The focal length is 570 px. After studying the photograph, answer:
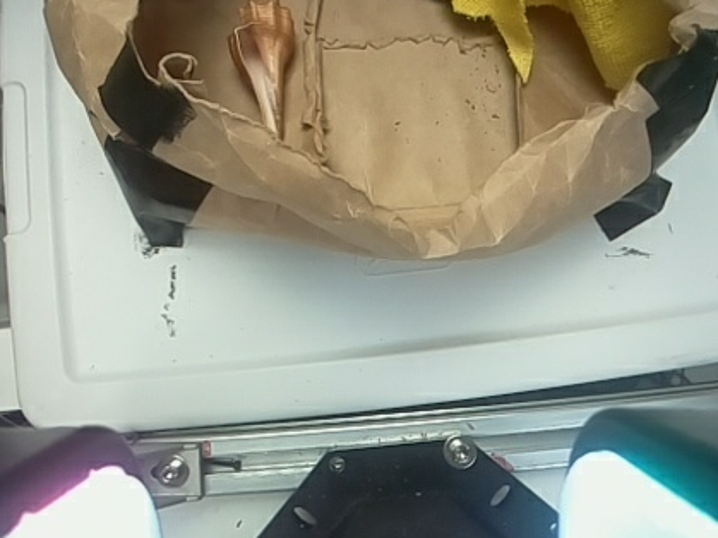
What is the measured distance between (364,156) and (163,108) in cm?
13.9

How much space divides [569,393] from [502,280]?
0.219 ft

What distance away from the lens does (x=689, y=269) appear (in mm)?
292

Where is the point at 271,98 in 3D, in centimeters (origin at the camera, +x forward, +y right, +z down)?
(28.0, -4.3, -8.5)

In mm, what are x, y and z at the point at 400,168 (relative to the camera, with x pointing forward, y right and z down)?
(293, 21, -52)

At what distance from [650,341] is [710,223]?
0.071m

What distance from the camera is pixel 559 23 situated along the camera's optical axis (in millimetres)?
281

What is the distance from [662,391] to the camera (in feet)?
0.950

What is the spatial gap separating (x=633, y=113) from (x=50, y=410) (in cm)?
29.9

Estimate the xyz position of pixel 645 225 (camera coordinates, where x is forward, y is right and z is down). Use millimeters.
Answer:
(294, 149, -23)

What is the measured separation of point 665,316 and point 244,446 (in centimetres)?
22.6

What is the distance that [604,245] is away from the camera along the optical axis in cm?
29.3

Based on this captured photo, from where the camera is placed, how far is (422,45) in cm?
29.7

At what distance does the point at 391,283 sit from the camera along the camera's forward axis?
29.1 cm

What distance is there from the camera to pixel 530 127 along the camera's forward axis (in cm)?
28.9

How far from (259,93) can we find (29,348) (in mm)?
180

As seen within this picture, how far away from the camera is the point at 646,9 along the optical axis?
0.236m

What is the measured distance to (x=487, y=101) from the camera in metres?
0.295
